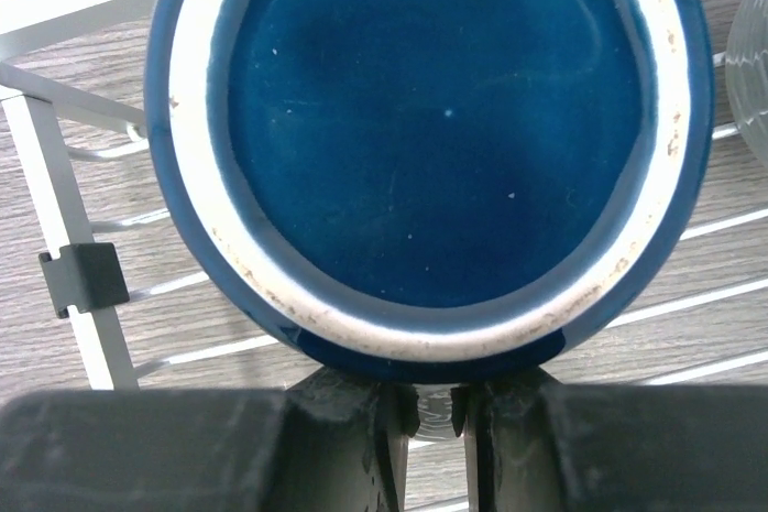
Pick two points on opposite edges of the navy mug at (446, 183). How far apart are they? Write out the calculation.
Physical size ≈ 8.7 cm
Opposite edges: (161, 183), (699, 183)
Apparent size = 699 − 161 = 538 px
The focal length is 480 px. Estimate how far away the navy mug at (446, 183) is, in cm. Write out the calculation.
Depth = focal length × physical size / apparent size = 480 × 8.7 / 538 = 7.8 cm
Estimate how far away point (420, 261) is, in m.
0.082
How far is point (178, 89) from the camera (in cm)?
7.4
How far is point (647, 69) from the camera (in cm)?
7.6
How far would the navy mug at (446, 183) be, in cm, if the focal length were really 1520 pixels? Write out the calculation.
Depth = focal length × physical size / apparent size = 1520 × 8.7 / 538 = 24.6 cm
